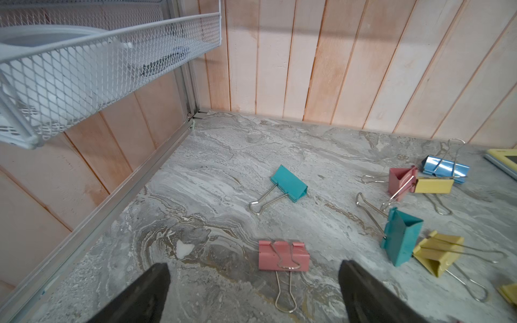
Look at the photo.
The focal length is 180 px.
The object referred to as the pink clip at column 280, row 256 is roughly 0.05 m long.
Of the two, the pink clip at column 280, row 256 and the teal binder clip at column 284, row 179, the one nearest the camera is the pink clip.
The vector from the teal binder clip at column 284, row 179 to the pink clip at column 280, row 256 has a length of 0.10 m.
